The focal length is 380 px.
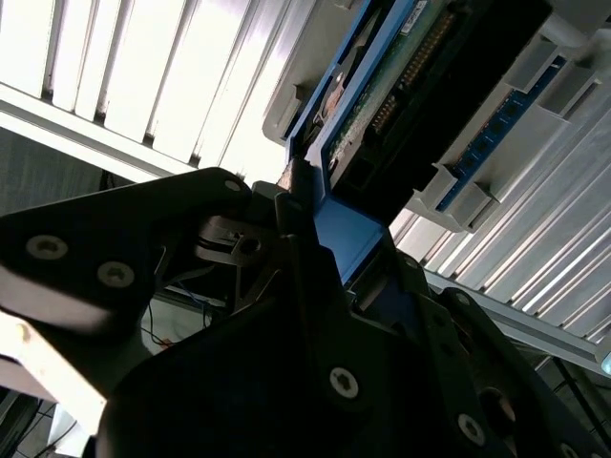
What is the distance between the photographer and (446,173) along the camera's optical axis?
30.7 centimetres

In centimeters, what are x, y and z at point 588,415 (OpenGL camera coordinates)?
(110.1, -73.2, -145.0)

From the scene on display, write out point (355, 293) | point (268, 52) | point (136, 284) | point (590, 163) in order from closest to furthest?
point (136, 284) < point (355, 293) < point (268, 52) < point (590, 163)

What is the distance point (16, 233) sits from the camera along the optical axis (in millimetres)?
66

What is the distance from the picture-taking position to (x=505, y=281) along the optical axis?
1.276ft

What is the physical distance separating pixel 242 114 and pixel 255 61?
1.63 inches

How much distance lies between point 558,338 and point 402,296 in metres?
0.437

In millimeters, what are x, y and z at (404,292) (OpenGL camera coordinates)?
(28, -18, -105)

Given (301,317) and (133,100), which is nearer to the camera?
(301,317)

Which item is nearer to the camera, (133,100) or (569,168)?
(133,100)

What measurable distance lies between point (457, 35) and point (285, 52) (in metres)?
0.204

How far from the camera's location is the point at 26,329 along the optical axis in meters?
0.064

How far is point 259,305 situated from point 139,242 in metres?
0.028

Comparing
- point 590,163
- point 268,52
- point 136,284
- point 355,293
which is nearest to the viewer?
point 136,284

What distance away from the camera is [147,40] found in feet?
0.882

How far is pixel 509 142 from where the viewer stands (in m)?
0.307

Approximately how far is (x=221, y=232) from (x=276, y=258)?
1.9 cm

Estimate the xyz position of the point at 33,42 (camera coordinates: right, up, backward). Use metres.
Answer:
(-0.194, 0.132, -0.268)

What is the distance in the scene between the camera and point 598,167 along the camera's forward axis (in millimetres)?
325

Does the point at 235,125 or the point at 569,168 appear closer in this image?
the point at 235,125

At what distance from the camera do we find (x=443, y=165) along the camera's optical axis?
1.032 ft

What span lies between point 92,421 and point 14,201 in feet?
4.900

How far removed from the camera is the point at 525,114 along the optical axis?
0.970 ft
